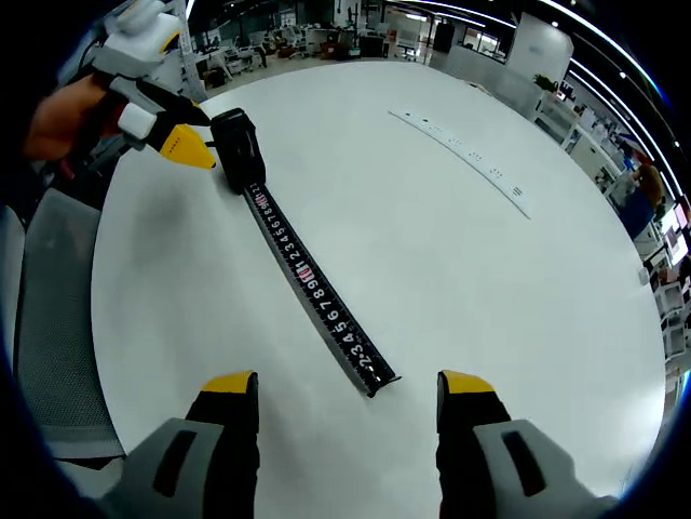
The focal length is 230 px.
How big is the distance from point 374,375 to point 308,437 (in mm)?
70

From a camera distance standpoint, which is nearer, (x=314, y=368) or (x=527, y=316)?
(x=314, y=368)

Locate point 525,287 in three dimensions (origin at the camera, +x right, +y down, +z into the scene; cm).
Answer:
(19.1, 2.1, 19.4)

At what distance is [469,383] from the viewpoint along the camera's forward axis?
0.253 ft

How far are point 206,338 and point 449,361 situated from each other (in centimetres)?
20.2

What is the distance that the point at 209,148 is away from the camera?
11.27 inches

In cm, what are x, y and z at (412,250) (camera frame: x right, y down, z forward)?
(5.9, -1.6, 20.7)

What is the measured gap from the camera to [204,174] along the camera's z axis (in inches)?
9.99

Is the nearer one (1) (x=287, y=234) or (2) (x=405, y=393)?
(2) (x=405, y=393)

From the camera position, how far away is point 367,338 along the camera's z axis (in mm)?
154

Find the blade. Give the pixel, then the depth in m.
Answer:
[314, 285], 0.174 m

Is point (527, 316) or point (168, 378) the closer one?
point (168, 378)

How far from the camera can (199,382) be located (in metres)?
0.142

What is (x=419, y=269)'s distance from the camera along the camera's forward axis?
0.647 feet

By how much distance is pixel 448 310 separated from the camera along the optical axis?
0.181 m

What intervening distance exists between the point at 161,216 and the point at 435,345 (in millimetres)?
344

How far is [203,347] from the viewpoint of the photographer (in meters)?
0.155

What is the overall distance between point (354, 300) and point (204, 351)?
136 millimetres
